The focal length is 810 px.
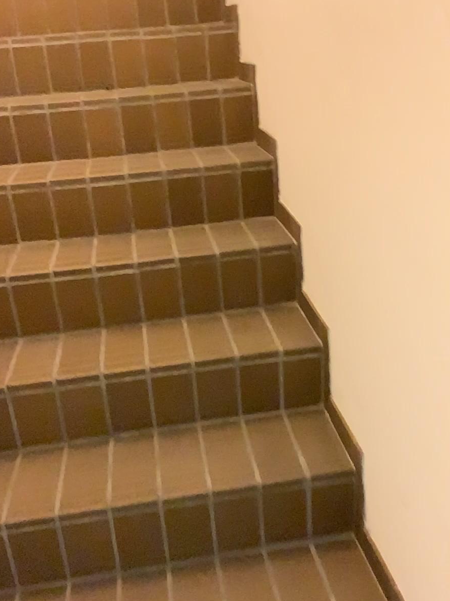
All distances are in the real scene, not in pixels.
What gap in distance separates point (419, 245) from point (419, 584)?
25.1 inches

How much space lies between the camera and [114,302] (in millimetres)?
2093

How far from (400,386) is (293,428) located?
0.60 meters

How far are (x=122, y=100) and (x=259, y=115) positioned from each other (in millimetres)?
463

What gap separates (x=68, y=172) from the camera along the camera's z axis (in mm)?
2423

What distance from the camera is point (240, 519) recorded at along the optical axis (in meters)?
1.71

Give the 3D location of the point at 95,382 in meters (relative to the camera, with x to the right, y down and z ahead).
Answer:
(-0.30, 0.19, 1.88)

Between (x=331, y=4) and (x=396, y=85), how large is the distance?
16.1 inches

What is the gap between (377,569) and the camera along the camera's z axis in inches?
63.3

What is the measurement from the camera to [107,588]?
67.3 inches

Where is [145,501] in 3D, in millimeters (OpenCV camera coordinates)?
(-165, 417, 1693)

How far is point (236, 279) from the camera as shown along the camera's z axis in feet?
7.04

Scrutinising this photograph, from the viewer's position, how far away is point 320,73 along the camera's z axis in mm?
1687

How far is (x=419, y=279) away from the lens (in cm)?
121

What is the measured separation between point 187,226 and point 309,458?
811 mm

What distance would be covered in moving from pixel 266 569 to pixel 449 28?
1185mm

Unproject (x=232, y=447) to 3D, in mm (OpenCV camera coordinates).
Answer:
(19, 343, 1890)

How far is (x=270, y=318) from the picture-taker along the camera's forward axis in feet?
6.95
